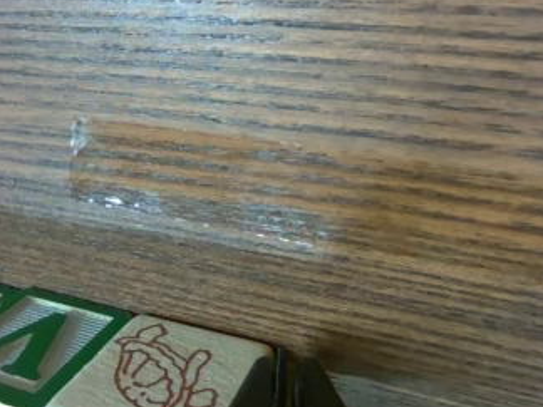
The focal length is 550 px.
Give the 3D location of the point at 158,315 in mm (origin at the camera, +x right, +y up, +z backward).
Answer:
(-23, -23, -112)

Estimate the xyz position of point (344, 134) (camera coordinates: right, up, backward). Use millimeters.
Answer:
(11, 11, -83)

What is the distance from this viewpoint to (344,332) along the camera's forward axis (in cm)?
9.7

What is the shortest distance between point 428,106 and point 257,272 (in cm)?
4.3

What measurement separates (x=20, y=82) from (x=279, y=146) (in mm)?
52

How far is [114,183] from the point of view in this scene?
10.3 centimetres

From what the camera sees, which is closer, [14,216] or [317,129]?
[317,129]

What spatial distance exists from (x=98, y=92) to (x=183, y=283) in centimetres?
3.9

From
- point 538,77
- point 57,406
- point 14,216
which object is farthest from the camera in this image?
point 14,216

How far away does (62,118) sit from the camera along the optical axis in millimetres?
102

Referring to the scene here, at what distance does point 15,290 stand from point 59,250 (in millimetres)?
18

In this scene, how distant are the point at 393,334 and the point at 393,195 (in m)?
0.026

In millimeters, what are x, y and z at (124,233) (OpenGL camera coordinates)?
(-28, -6, -107)

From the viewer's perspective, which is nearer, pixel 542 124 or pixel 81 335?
pixel 542 124

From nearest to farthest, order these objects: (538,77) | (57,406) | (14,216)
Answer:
(538,77) → (57,406) → (14,216)

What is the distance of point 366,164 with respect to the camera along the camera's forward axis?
84 millimetres

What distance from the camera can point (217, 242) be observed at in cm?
10.0

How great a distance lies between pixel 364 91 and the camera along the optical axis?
0.261 ft

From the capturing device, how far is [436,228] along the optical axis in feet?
0.274

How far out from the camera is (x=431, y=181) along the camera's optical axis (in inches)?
3.19

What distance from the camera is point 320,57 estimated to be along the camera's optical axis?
0.262 feet

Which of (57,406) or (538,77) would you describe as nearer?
(538,77)
